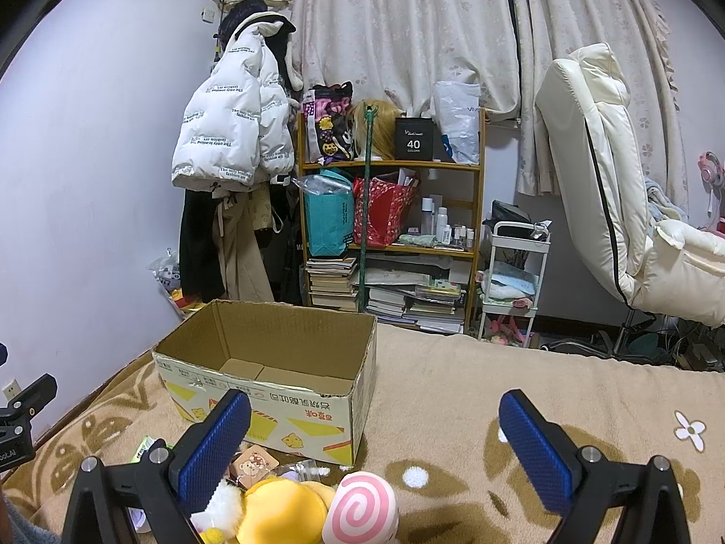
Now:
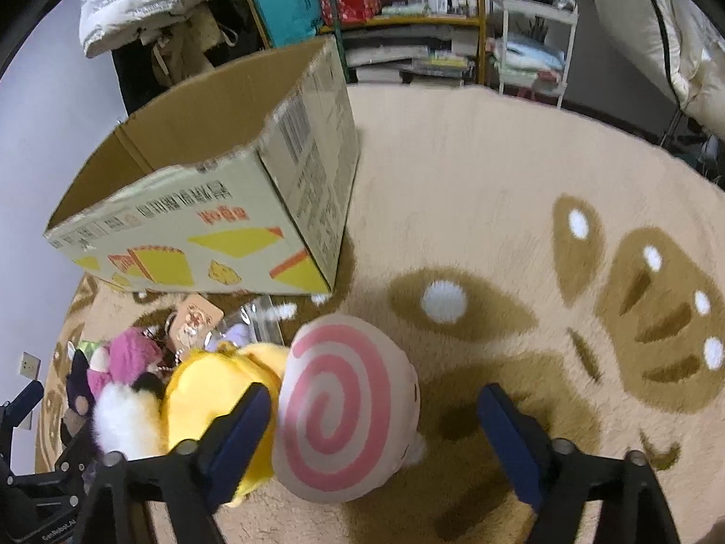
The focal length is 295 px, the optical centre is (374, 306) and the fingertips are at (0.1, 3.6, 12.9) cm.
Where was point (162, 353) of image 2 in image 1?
[229, 473]
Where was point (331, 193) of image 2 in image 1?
[362, 412]
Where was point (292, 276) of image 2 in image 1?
[335, 452]
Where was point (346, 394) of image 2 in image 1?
[368, 503]
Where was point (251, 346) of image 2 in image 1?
[307, 482]
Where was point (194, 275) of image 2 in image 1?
[271, 435]
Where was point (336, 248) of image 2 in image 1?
[358, 443]
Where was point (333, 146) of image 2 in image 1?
[367, 386]
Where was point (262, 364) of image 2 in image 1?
[314, 491]
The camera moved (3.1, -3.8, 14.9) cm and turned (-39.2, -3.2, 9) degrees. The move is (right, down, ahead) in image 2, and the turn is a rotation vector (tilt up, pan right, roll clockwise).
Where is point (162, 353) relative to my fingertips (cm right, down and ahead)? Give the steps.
In image 1: (229, 473)
Lens distortion: too large to triangulate
Estimated depth ≈ 17.4 cm
Right of the camera ≈ -15.7 cm
Down from the camera ≈ 3.5 cm
Offset = (right, down, depth) − fingertips = (-15.7, 3.5, 17.4) − (0.1, 3.6, 12.9) = (-15.8, -0.1, 4.5) cm
Between the fingers? no
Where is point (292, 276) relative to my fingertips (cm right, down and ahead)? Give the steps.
In image 1: (335, 452)
Lens distortion: significant, but it mostly cancels in the depth
Corrected for the turn = (335, 452) rotated by (39.2, 3.2, -9) degrees = (361, 242)
Disparity in x = 361 − 292 = 69 px
Pixels from centre = 361 − 374 = -13 px
Depth = (focal length × move right − pixels from centre × move ahead) ÷ disparity = (295 × 3.1 − (-13) × 14.9) ÷ 69 = (914.5 − (-193.7)) ÷ 69 = 1108.2 ÷ 69 = 16.1 cm
Right of the camera ≈ -4.7 cm
Down from the camera ≈ -1.7 cm
Offset = (right, down, depth) − fingertips = (-4.7, -1.7, 16.1) − (0.1, 3.6, 12.9) = (-4.8, -5.3, 3.2) cm
Between the fingers? no
